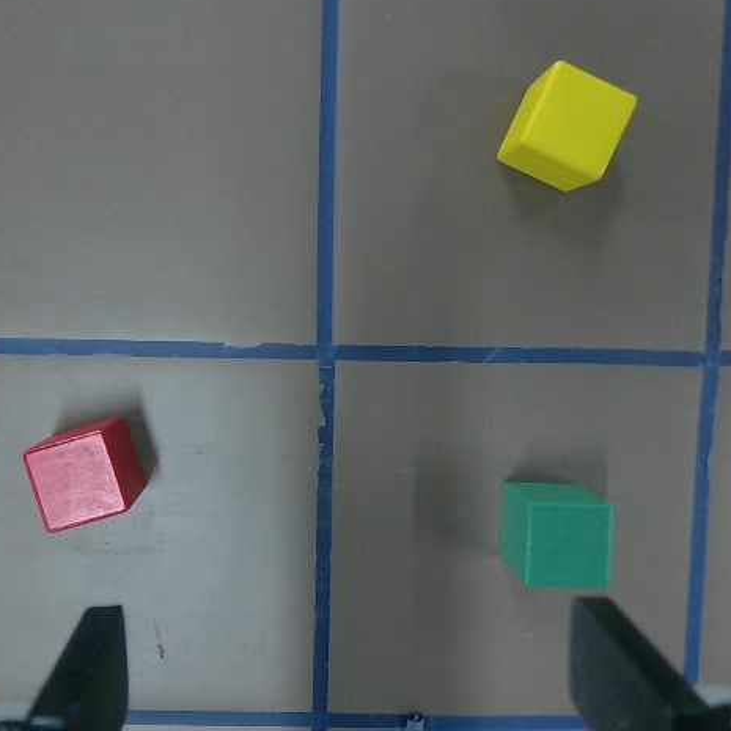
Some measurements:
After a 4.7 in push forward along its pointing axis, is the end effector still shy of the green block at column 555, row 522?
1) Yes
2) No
1)
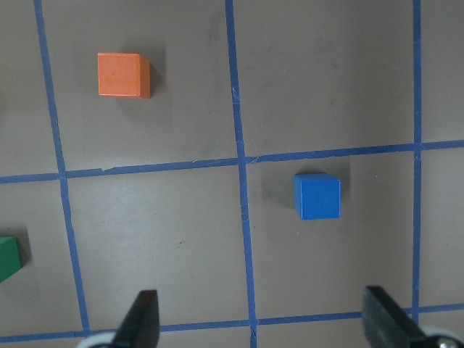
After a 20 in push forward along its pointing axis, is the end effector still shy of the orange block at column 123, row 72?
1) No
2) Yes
1)
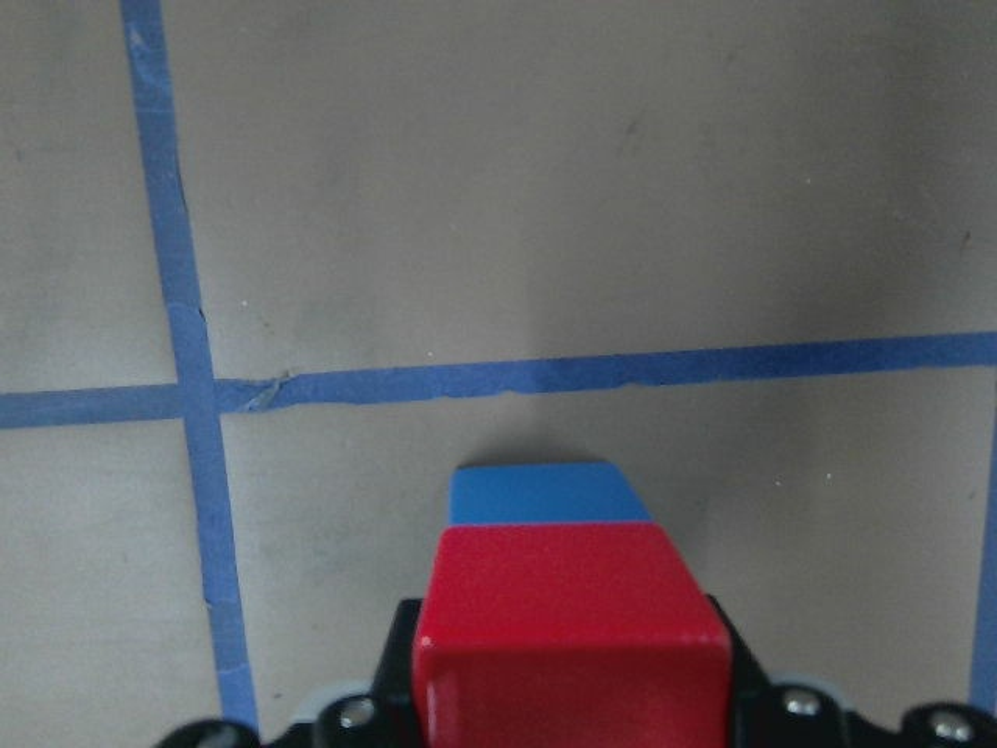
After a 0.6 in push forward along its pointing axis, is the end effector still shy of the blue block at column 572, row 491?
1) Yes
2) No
1)
